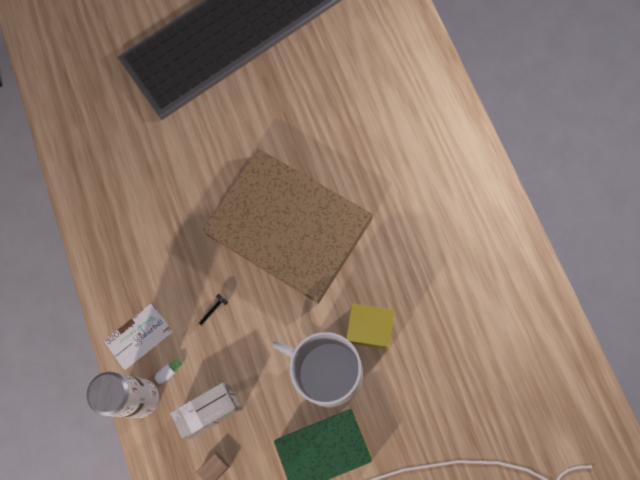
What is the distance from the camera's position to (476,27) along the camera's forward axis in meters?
1.846

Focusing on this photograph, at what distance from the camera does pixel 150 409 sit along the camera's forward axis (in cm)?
98.3

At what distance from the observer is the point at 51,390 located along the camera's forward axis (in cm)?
169.3

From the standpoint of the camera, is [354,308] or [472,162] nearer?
[354,308]

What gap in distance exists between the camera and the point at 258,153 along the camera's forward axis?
41.80 inches

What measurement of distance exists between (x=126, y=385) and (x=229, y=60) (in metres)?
0.520

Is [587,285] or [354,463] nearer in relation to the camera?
[354,463]

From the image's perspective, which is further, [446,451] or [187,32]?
[187,32]

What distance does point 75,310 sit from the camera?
1738 mm

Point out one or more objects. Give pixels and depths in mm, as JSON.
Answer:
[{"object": "block", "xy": [213, 468], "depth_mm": 959}, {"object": "mug", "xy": [324, 369], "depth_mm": 997}]

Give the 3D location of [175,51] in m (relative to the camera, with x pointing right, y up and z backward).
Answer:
(-0.225, 0.294, -1.130)

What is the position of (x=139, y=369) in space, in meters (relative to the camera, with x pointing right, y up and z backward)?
(-0.255, -0.183, -1.022)

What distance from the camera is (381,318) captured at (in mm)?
983

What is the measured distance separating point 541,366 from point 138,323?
1.853ft

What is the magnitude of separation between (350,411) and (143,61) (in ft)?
2.036

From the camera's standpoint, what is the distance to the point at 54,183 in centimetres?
110.7

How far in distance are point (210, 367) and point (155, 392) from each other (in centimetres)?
8.1

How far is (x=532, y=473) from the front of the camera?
942 millimetres
